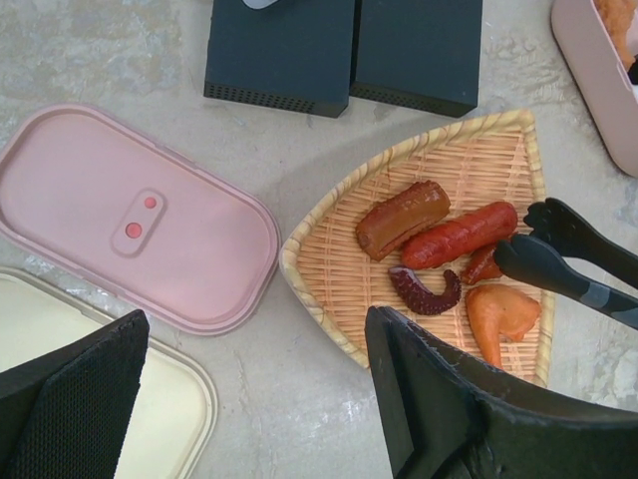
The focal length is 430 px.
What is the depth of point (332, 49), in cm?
30.0
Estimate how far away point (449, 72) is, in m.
0.319
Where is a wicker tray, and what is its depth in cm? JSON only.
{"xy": [475, 155], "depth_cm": 31.9}
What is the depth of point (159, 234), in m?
0.285
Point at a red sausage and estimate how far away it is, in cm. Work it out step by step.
Position in the image: (486, 225)
Endpoints: (452, 220), (465, 252)
Size in pixels = √((465 − 452)² + (252 − 220)²) = 35 px
Actual size ≈ 2.5 cm
Distance = focal length × actual size / size in pixels = 430 × 2.5 / 35 = 30.7 cm
